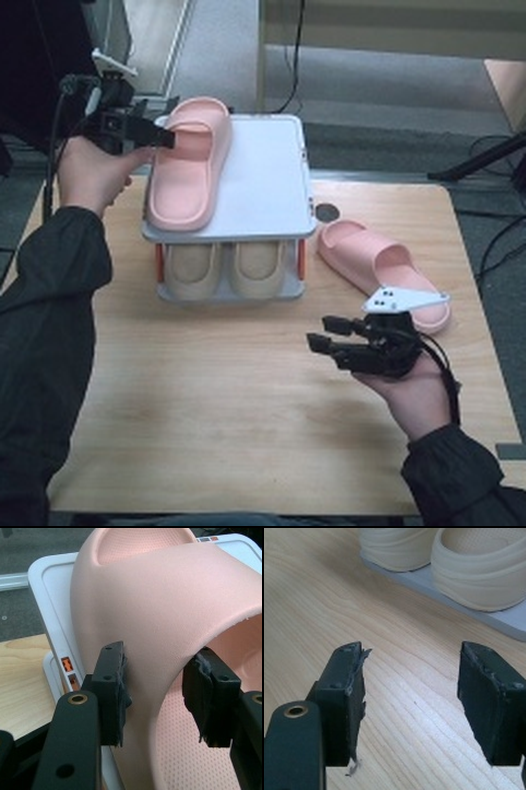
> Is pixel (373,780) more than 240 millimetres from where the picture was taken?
No.
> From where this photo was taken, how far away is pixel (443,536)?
232 millimetres.
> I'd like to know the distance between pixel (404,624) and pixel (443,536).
85 millimetres.
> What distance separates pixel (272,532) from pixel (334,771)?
430 millimetres.
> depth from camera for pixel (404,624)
267 millimetres.
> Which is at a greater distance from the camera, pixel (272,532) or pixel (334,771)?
Pixel (272,532).
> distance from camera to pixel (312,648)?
276 millimetres.
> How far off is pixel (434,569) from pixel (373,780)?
171 millimetres.
